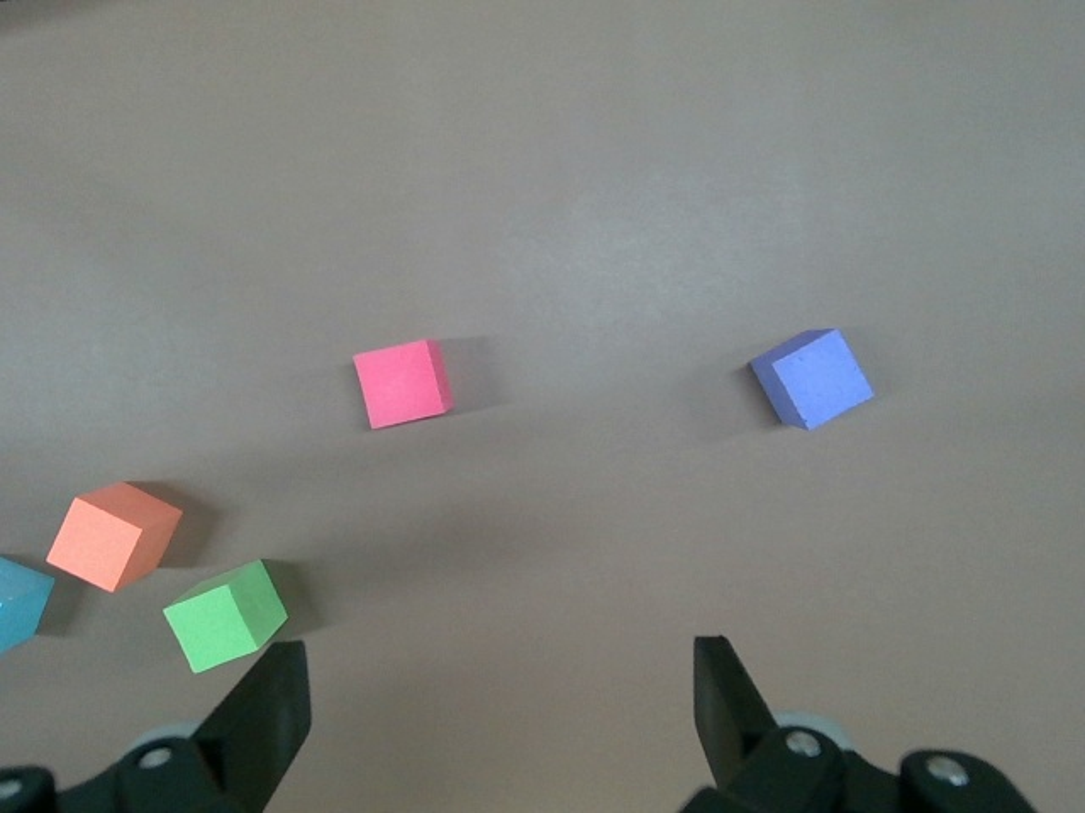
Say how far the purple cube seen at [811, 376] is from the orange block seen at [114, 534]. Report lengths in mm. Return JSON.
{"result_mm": 565}

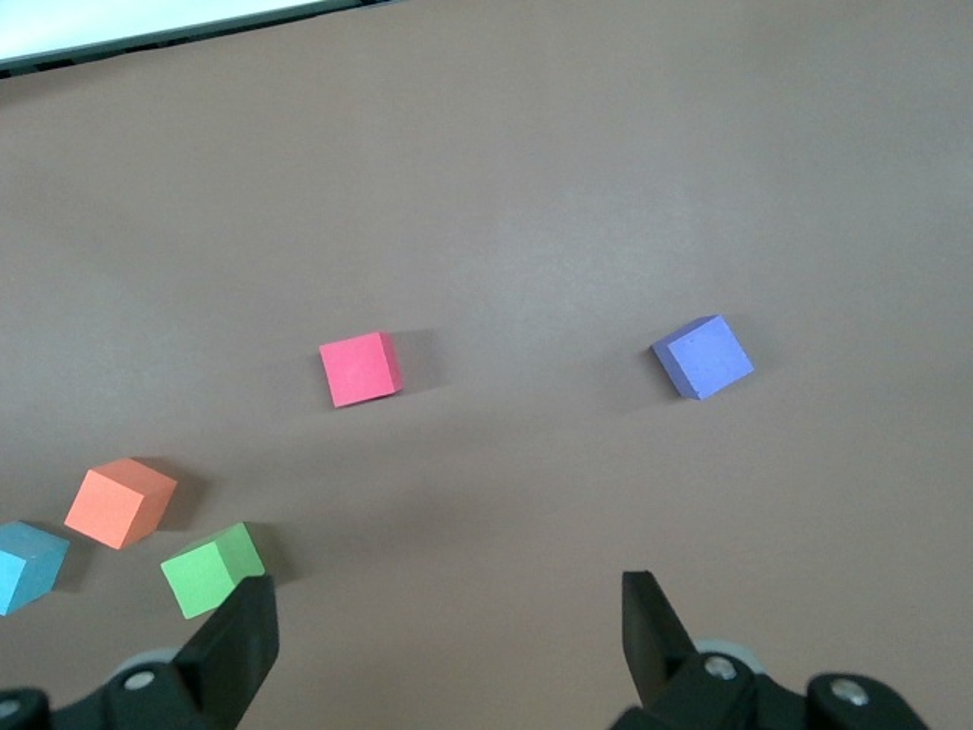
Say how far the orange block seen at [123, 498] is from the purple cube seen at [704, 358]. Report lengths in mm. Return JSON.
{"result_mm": 565}

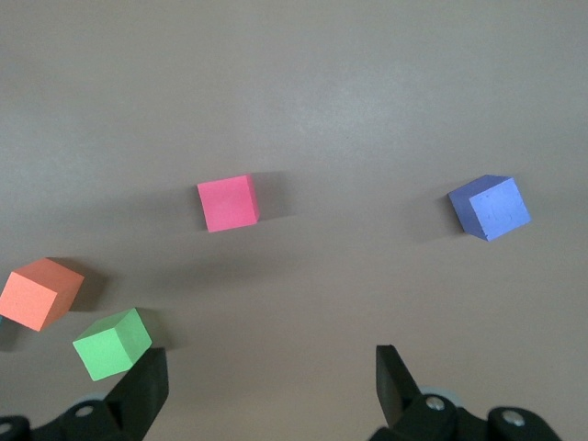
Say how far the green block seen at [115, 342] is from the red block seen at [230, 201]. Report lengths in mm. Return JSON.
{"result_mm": 234}

